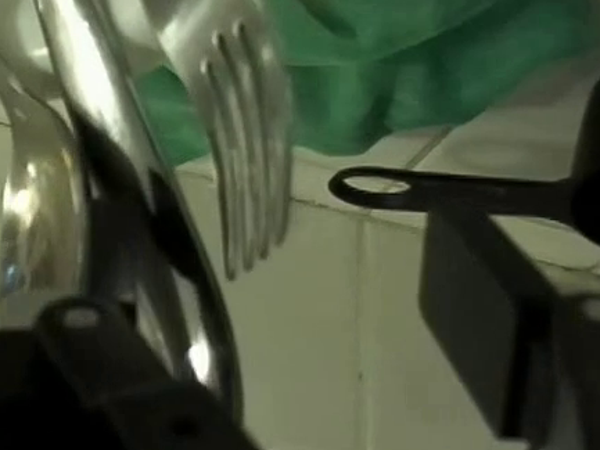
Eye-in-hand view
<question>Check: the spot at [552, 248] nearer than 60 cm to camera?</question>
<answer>yes</answer>
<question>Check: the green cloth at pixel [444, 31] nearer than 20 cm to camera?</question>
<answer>no</answer>
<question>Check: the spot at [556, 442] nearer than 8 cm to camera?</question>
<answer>no</answer>
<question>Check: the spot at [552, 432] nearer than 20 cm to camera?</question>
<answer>yes</answer>
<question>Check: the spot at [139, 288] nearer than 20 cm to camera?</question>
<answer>yes</answer>
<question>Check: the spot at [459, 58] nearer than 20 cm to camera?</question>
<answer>no</answer>
